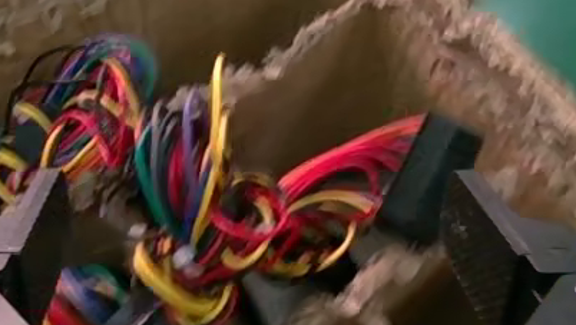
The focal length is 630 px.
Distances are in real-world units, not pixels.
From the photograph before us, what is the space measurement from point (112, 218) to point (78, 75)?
56mm

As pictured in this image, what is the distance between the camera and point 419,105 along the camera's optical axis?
0.27m

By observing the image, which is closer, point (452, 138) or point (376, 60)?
point (452, 138)

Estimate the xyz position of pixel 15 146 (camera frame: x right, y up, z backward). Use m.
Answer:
(-0.103, 0.006, -0.225)

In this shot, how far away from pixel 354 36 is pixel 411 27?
2.4cm

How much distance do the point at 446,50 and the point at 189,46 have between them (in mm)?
118

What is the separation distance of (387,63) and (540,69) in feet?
0.21

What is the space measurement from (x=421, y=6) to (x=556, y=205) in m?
0.09

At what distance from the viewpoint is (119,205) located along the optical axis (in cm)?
20.6

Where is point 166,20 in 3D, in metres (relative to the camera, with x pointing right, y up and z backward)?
(-0.055, 0.064, -0.278)

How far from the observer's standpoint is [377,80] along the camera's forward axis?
28.4 cm

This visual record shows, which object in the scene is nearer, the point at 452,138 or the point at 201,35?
the point at 452,138

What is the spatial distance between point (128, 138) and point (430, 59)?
0.12m

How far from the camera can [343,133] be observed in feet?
1.01

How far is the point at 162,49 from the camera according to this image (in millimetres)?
288

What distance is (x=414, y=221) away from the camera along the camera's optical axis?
20.7 centimetres

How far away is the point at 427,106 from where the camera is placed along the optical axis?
26.5 cm

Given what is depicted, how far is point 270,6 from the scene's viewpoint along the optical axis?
0.30 meters

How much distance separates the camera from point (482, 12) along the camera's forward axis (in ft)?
0.80

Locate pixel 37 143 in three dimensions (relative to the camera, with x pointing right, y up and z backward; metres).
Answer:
(-0.092, 0.007, -0.221)
